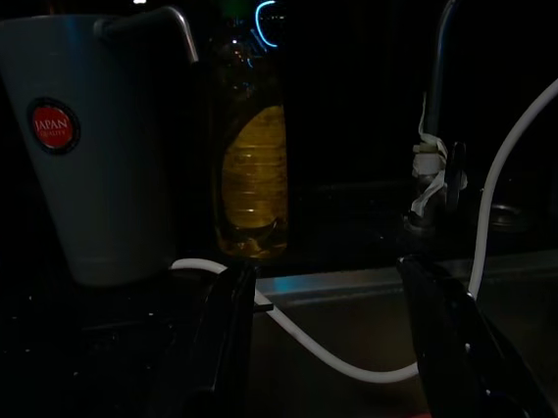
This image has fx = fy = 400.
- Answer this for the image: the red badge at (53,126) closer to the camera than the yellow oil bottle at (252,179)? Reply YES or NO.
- YES
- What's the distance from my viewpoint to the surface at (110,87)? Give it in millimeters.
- 321 mm or so.
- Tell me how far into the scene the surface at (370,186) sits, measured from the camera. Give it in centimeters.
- It's roughly 47.6 cm from the lens.
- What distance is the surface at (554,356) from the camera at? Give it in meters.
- Depth: 0.447 m.
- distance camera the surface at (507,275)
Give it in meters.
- Roughly 0.422 m from the viewpoint.
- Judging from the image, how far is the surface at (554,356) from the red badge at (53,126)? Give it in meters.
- That's roughly 0.564 m.
